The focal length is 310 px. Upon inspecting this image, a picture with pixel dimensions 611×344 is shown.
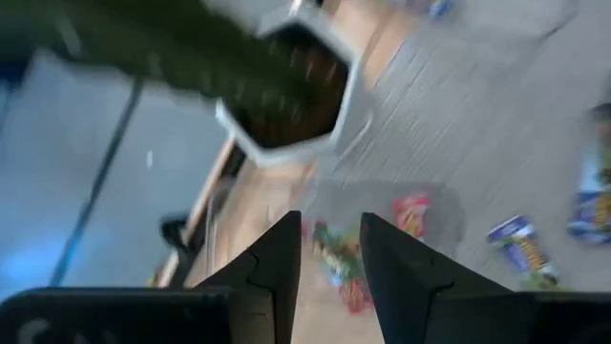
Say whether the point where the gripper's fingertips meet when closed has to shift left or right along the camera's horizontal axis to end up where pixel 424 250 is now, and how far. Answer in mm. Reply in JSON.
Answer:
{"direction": "right", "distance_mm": 19}

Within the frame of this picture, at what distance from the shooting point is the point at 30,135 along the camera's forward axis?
2403 mm

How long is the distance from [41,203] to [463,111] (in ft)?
9.658

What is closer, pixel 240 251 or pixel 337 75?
pixel 337 75

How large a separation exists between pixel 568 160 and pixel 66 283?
2.816m

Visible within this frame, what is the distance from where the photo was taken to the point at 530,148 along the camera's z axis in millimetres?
330

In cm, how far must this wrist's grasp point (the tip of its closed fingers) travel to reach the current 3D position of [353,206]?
29.5

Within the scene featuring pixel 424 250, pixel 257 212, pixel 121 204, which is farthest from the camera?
pixel 121 204

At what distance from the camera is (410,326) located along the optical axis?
69 mm

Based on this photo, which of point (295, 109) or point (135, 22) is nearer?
point (135, 22)

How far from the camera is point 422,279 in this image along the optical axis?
2.50 inches

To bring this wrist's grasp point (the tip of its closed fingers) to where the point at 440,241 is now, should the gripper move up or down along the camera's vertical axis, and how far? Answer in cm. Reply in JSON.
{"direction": "down", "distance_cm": 5.8}

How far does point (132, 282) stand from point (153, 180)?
679 mm

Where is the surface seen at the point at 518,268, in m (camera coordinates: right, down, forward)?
(0.226, 0.100, 0.327)

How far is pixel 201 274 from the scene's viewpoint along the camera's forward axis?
0.485 meters

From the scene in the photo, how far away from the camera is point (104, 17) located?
4.56 inches

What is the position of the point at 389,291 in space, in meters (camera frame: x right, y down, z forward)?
(0.021, 0.030, 0.080)

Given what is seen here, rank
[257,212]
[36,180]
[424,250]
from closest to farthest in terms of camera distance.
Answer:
1. [424,250]
2. [257,212]
3. [36,180]

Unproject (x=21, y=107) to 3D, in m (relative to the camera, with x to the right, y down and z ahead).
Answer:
(-2.311, -0.542, 2.473)

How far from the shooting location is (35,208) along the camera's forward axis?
91.37 inches

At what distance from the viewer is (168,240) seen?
19.11 inches

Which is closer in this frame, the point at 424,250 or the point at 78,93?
the point at 424,250

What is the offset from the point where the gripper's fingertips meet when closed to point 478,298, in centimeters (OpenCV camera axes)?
(1.6, 0.0, -6.2)

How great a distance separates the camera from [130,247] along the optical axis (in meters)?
2.002

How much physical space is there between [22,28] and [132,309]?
139 mm

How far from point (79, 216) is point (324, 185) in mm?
2403

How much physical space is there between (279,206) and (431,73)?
0.264 meters
